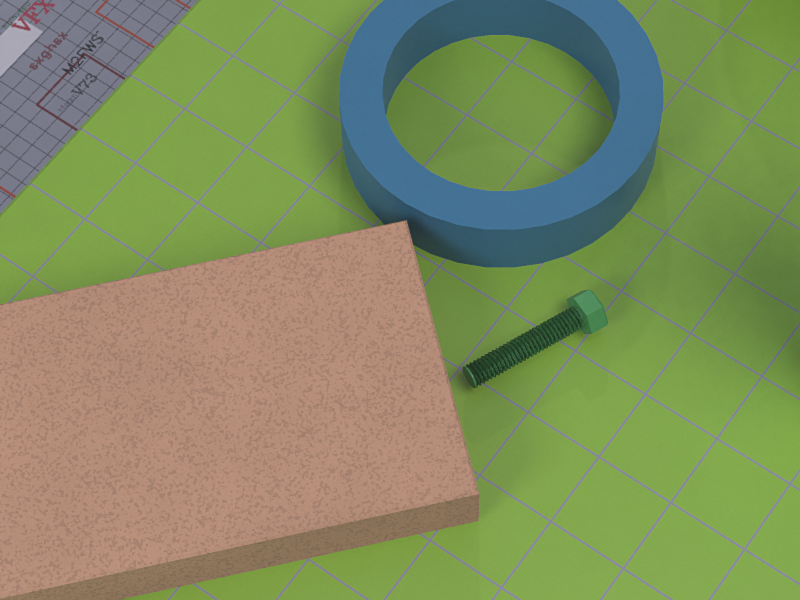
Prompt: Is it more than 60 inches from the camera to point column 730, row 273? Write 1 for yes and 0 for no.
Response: 0

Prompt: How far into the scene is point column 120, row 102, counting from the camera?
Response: Approximately 29.5 inches.

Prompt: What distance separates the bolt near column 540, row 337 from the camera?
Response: Approximately 27.4 inches.

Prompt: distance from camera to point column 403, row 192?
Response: Approximately 27.7 inches.

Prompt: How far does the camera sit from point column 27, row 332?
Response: Approximately 27.0 inches.

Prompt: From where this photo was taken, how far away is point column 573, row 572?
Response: Approximately 26.3 inches.

